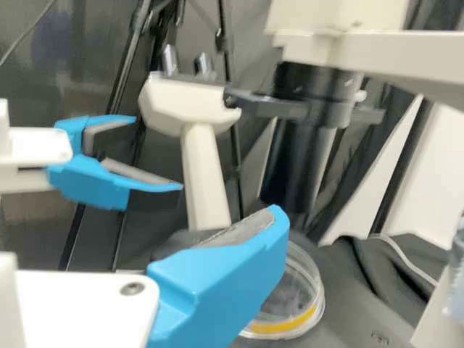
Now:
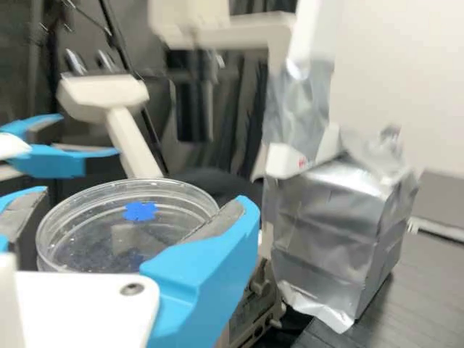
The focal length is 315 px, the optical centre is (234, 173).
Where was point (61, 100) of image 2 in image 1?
[141, 102]
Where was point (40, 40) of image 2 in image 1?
[142, 28]
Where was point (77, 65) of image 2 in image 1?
[170, 64]
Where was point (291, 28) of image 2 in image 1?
out of view
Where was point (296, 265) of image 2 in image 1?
out of view
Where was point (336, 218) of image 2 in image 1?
out of view
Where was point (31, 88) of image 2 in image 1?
[121, 80]
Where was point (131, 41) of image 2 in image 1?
[242, 46]
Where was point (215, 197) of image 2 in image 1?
hidden
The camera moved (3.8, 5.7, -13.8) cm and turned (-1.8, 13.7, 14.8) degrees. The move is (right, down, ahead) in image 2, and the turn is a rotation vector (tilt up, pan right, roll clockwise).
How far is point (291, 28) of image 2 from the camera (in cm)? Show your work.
In image 1: out of view, so can't triangulate
Depth: about 25.2 cm
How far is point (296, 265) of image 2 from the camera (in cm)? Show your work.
In image 1: out of view, so can't triangulate
Depth: about 28.8 cm
